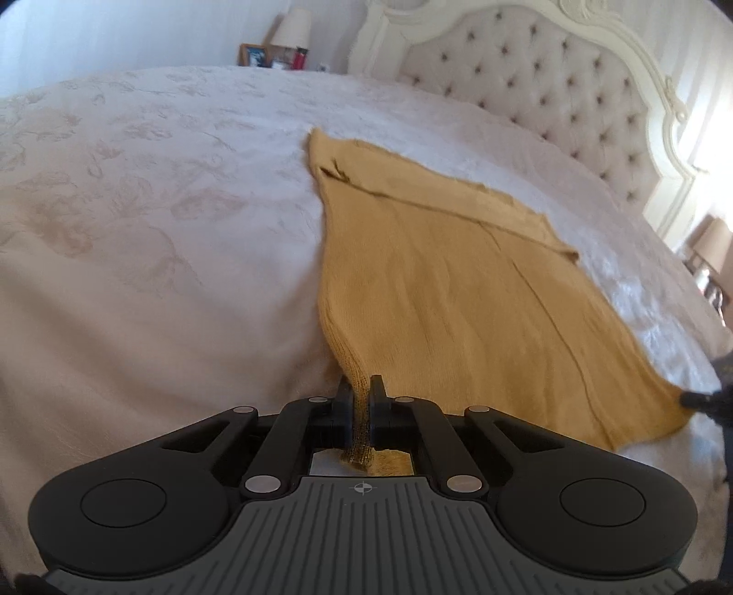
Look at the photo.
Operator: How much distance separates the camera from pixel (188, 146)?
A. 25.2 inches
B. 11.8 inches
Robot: B
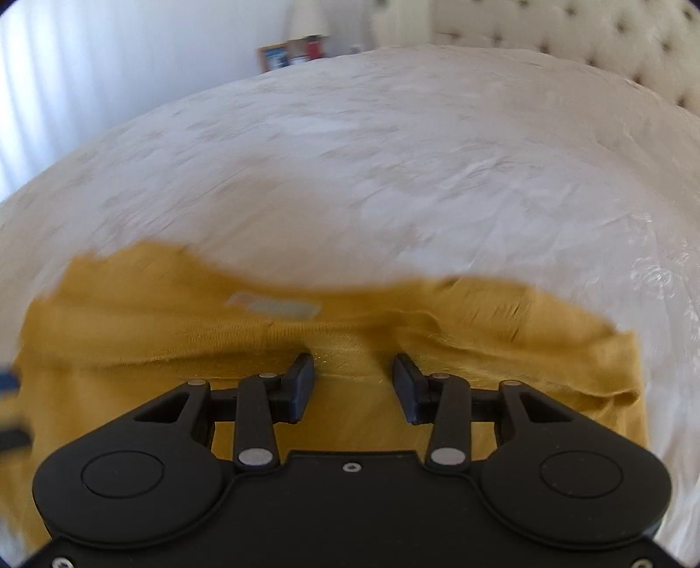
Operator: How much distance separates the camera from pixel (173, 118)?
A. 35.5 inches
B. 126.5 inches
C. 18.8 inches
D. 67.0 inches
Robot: C
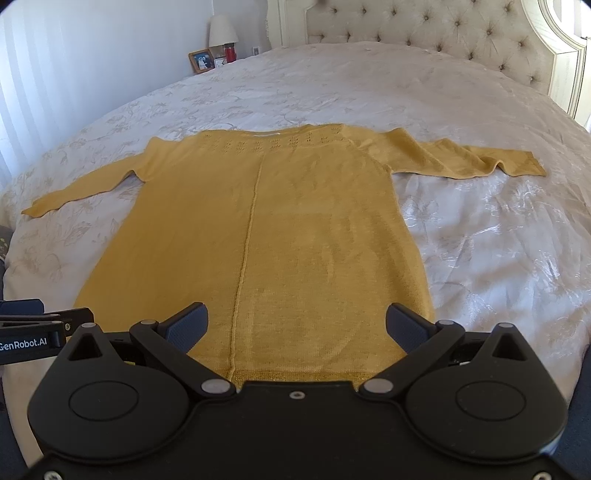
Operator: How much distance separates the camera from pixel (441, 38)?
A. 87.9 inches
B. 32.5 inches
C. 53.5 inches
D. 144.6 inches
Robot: B
